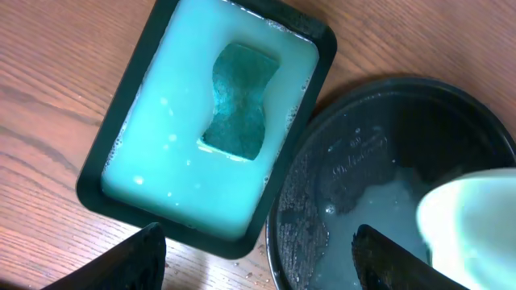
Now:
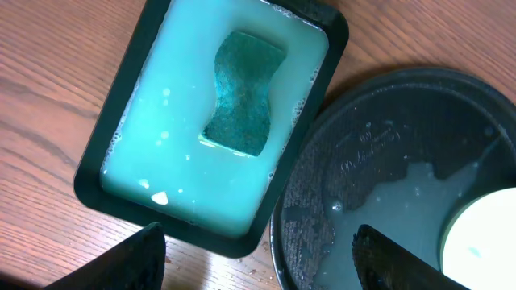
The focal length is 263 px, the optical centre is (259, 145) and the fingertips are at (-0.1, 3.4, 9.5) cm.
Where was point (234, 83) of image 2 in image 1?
[231, 91]
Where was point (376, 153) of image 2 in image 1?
[366, 157]
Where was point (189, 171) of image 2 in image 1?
[188, 175]
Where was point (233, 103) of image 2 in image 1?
[230, 110]
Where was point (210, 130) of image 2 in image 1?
[208, 135]
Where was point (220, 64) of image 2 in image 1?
[217, 73]
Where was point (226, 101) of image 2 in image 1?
[224, 108]
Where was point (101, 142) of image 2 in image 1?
[104, 148]
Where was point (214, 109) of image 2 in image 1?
[212, 115]
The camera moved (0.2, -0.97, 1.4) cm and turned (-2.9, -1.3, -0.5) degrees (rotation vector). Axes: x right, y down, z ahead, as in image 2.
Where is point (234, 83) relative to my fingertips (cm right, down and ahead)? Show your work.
Same point in image 1: (231, 91)
Lens distortion: small
Corrected for the turn = (231, 91) rotated by (2.9, 1.3, 0.5) degrees = (237, 77)
Shift in y = 77 - 83 = -6 px, too small to triangulate
Estimated depth ≈ 26.6 cm
Right of the camera = (x - centre x) × depth / focal length = (234 - 259) × 26.6 / 263 = -2.5 cm
Down from the camera = (y - centre y) × depth / focal length = (83 - 145) × 26.6 / 263 = -6.3 cm
Offset = (right, down, depth) - fingertips = (-2.5, -6.3, 26.6) - (-0.1, 3.4, 9.5) = (-2.4, -9.7, 17.1) cm
Would closing now pinch that exact spot? no
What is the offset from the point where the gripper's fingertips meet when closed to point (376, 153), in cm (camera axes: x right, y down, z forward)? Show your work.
Same point in image 1: (366, 157)
Lens distortion: small
Corrected for the turn = (366, 157) rotated by (2.9, 1.3, 0.5) degrees = (373, 145)
Shift in y = 145 - 153 = -8 px, too small to triangulate
Estimated depth ≈ 31.3 cm
Right of the camera = (x - centre x) × depth / focal length = (376 - 259) × 31.3 / 263 = 13.9 cm
Down from the camera = (y - centre y) × depth / focal length = (153 - 145) × 31.3 / 263 = 1.0 cm
Offset = (right, down, depth) - fingertips = (13.9, 1.0, 31.3) - (-0.1, 3.4, 9.5) = (14.0, -2.4, 21.8) cm
Would closing now pinch that exact spot? no
